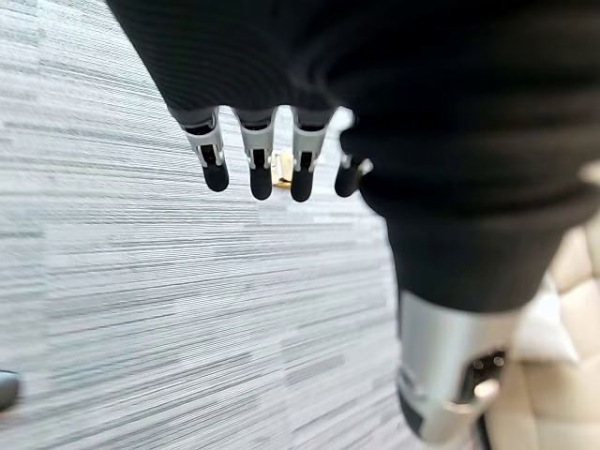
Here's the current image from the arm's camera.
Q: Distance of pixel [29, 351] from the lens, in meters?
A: Close to 0.429 meters.
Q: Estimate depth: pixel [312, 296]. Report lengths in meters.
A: Around 0.749 meters.
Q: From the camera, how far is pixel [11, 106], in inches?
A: Approximately 18.1 inches.
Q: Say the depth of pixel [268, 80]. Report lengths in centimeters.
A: That's 7.8 centimeters.
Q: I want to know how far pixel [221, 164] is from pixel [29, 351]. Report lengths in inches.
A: 19.3 inches or so.
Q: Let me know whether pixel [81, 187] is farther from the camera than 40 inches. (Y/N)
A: N.
